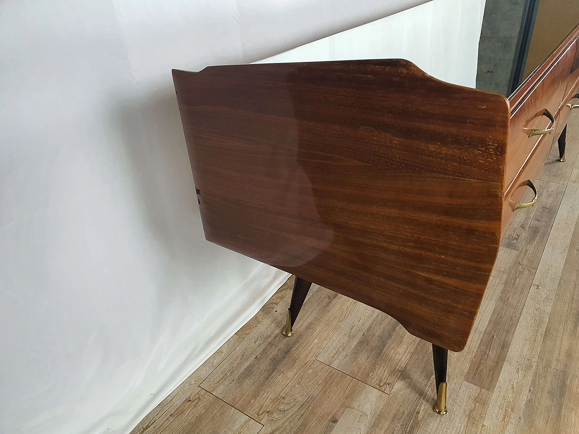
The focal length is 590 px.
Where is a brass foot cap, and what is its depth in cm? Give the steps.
Pixel: (441, 400)
Opposite edges: (439, 413), (443, 382)
Size in pixels = sqrt((443 - 439)^2 + (413 - 382)^2) = 31 px
True size: about 5.7 cm
Depth = focal length * true size / size in pixels = 590 * 5.7 / 31 = 108.5 cm
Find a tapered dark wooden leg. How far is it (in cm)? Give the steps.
Pixel: (440, 377)
Opposite edges: (439, 346), (441, 413)
Size in pixels = sqrt((441 - 439)^2 + (413 - 346)^2) = 67 px
True size: about 12.0 cm
Depth = focal length * true size / size in pixels = 590 * 12.0 / 67 = 105.7 cm
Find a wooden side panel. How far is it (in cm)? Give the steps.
Pixel: (353, 180)
Opposite edges: (177, 96), (497, 249)
Size in pixels = sqrt((497 - 177)^2 + (249 - 96)^2) = 355 px
True size: about 49.9 cm
Depth = focal length * true size / size in pixels = 590 * 49.9 / 355 = 82.9 cm
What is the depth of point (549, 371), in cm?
114.5
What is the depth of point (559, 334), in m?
1.227
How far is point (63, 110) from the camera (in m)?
0.888
